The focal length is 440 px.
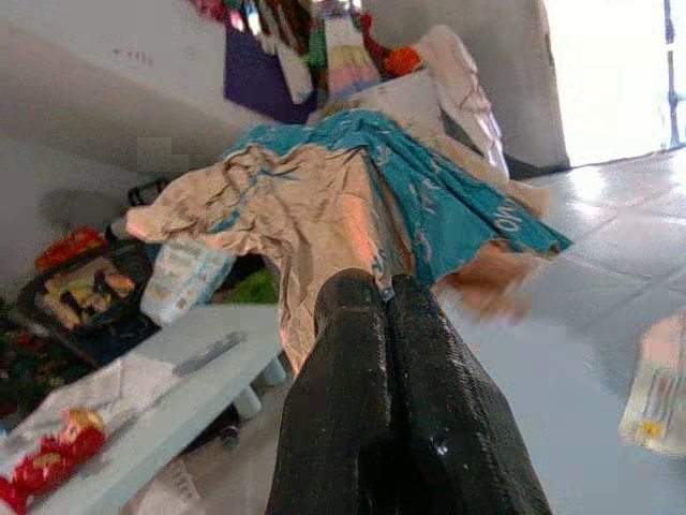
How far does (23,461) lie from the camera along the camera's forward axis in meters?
0.79

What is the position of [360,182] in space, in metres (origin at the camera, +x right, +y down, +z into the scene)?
(0.005, -0.022, 0.131)

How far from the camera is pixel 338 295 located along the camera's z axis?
86mm

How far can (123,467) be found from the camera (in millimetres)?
797

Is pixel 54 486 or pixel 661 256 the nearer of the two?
pixel 661 256

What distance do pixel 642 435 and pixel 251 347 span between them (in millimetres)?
914

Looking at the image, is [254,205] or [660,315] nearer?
[254,205]

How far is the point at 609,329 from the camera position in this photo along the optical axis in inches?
12.59

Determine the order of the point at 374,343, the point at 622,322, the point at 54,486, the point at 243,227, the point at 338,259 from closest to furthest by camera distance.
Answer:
1. the point at 374,343
2. the point at 338,259
3. the point at 243,227
4. the point at 622,322
5. the point at 54,486

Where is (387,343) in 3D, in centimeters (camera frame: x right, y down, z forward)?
(0.7, 1.4, 7.1)

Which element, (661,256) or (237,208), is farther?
(661,256)

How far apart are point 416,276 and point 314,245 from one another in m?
0.03

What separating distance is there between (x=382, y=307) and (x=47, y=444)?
0.98 m

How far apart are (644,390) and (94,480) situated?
889mm

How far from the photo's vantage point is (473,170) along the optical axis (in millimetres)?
141

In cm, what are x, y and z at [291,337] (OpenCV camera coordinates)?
(-1.6, 2.3, 12.6)

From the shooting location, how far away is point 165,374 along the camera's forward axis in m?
1.05

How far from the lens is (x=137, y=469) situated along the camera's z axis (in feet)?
2.61

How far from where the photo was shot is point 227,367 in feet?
3.27

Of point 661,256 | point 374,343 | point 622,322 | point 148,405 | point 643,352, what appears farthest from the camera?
point 148,405

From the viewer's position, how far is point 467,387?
6.1 centimetres

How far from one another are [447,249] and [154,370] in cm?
112.9

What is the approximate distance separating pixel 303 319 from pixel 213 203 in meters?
0.07
